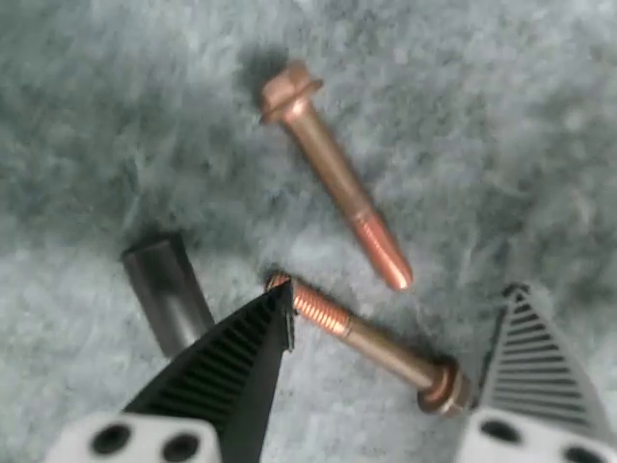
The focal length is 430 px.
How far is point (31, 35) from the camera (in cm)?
12.1
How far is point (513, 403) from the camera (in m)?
0.08
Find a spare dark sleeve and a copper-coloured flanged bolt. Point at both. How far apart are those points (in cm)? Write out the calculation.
Spare dark sleeve: at (169, 290), depth: about 12.5 cm
Copper-coloured flanged bolt: at (362, 338), depth: about 14.1 cm
Offset across the image: about 6.0 cm
Depth offset = 14.1 - 12.5 = 1.6 cm
Distance = sqrt(offset across the image^2 + depth offset^2) = sqrt(6.0^2 + 1.6^2) = 6.2 cm
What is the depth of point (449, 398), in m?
0.14
